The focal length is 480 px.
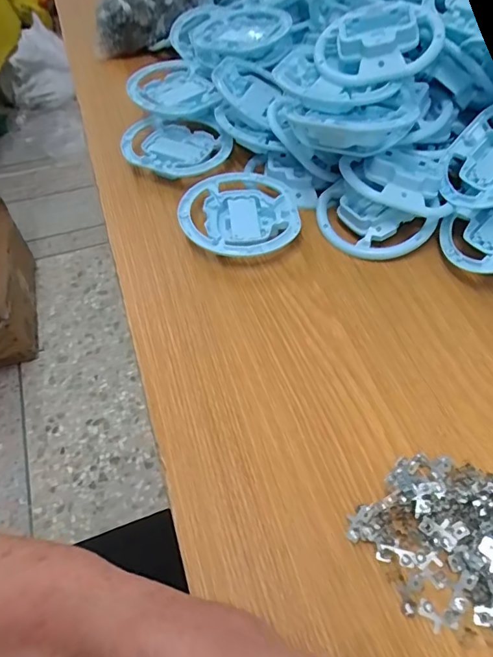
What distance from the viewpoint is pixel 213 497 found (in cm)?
28.7

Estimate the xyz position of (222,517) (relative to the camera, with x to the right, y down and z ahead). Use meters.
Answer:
(-0.014, 0.109, 0.280)

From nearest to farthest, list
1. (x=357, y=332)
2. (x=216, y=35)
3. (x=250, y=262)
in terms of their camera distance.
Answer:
1. (x=357, y=332)
2. (x=250, y=262)
3. (x=216, y=35)

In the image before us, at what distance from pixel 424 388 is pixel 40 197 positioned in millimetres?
2083

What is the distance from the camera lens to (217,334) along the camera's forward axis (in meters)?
0.363

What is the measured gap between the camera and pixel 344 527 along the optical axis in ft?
0.904

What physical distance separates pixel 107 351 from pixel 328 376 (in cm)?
110.3

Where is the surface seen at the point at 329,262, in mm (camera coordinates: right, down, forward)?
(71, -57, 410)

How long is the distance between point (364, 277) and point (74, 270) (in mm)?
1385

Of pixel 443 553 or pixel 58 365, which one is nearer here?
pixel 443 553

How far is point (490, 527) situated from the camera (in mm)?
264

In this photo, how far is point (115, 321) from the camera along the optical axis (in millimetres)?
1429

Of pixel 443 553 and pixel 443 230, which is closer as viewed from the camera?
pixel 443 553

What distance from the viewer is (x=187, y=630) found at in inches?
7.31

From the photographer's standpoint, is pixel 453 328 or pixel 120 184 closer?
pixel 453 328

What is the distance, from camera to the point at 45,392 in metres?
1.261

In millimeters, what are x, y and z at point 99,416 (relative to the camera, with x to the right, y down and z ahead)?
(-360, 218, 1209)

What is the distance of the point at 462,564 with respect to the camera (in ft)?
0.841

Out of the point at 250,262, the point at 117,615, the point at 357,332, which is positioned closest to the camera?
the point at 117,615

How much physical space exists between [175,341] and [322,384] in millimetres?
113

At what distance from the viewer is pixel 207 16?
22.67 inches

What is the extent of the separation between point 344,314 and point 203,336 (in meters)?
0.111

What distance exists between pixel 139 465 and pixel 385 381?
2.935 feet
